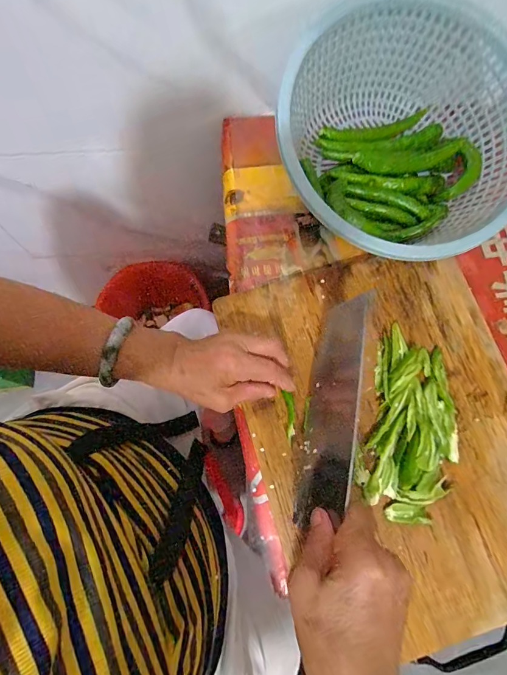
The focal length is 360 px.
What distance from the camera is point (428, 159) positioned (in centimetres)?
45.0

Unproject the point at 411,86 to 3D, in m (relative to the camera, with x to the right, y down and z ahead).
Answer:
(0.194, -0.308, 0.456)

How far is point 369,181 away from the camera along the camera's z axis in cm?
44.4

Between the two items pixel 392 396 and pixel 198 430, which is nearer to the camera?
pixel 392 396

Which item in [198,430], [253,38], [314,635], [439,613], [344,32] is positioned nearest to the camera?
[314,635]

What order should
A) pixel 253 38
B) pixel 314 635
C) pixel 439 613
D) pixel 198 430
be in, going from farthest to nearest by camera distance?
pixel 198 430, pixel 253 38, pixel 439 613, pixel 314 635

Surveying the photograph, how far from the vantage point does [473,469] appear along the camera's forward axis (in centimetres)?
37.6

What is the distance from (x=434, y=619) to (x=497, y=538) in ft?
0.33

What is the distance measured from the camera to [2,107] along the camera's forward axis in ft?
1.54

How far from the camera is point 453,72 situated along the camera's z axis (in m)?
0.42

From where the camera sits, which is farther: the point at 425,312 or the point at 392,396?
the point at 425,312

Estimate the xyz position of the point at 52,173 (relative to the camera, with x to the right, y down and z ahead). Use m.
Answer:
(-0.324, -0.263, 0.576)

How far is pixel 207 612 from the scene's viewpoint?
0.34 meters

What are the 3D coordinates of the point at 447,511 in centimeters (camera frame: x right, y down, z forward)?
(19.8, 17.9, 36.7)

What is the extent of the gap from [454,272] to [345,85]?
0.26 meters

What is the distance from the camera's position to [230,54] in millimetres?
438

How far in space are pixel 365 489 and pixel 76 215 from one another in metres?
0.68

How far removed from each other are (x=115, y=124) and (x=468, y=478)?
0.63 meters

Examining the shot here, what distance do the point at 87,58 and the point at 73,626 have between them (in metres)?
0.55

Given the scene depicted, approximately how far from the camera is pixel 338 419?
1.246ft

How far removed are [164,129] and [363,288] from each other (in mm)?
368

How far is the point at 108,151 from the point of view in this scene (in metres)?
0.55

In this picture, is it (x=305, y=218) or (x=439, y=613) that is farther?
(x=305, y=218)
